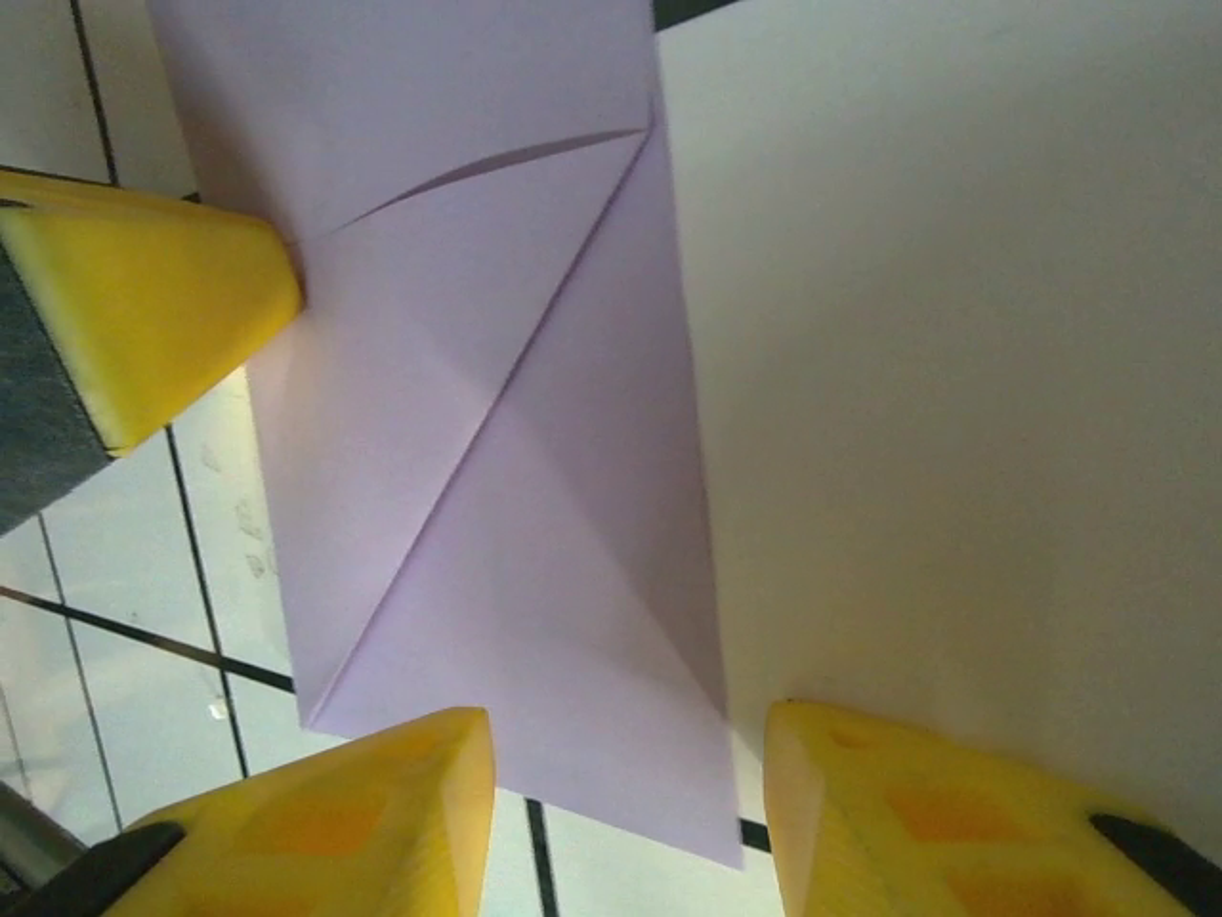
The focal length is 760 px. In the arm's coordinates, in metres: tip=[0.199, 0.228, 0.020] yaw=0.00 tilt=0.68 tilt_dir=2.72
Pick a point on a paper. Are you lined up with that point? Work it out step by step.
Paper: pixel (478, 400)
Spot straight below the gripper: (673, 708)
Error right in the picture ≈ -0.032 m
Error up in the picture ≈ 0.040 m
Picture right, in the arm's axes = (cos(yaw), sin(yaw)) = (cos(0.00), sin(0.00)) = (1.000, 0.000)
Picture up, in the arm's axes = (-sin(yaw), cos(yaw)) = (0.000, 1.000)
Move = error right × picture right + error up × picture up = -0.032 × (1.000, 0.000) + 0.040 × (0.000, 1.000) = (-0.032, 0.040) m
Goal = tip + move = (0.199, 0.228) + (-0.032, 0.040) = (0.167, 0.268) m
Length of the move = √((-0.032)² + 0.040²) = 0.051 m
Lined up (within 0.02 m)? 0.051 ≥ 0.02, so no
